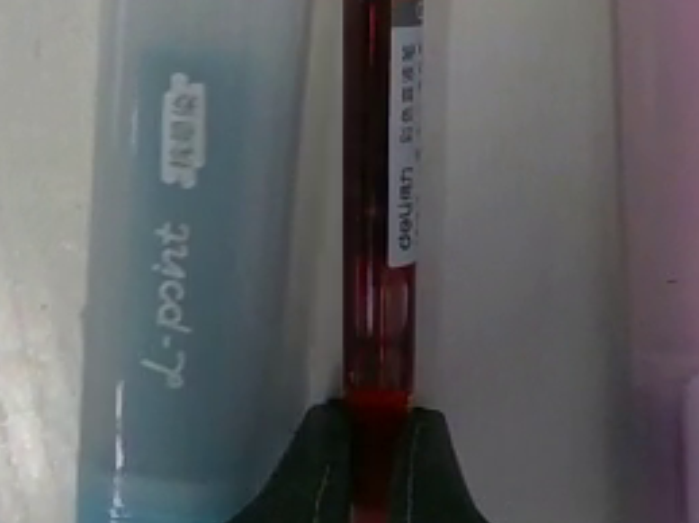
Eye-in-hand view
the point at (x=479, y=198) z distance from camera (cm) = 13.9
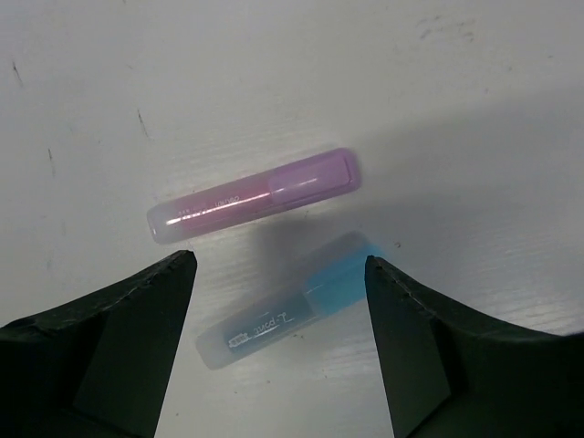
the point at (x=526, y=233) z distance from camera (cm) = 18.6
